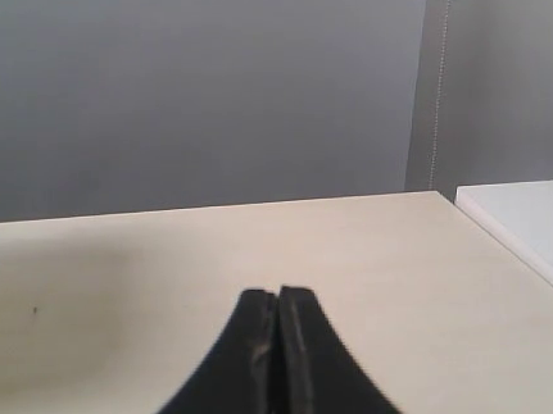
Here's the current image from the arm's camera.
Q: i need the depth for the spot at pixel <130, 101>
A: That's 35.7 in.
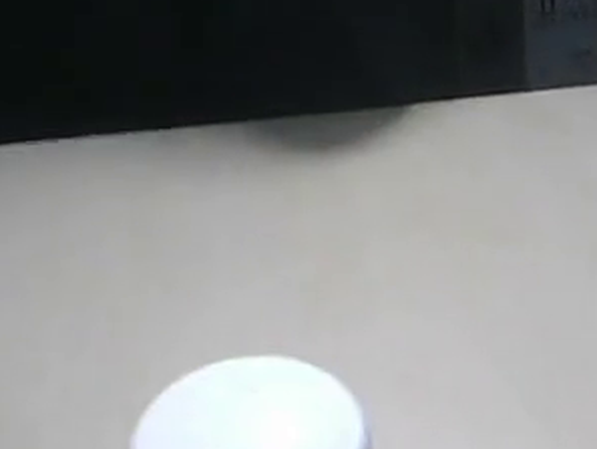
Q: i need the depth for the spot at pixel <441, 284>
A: That's 18.2 in.
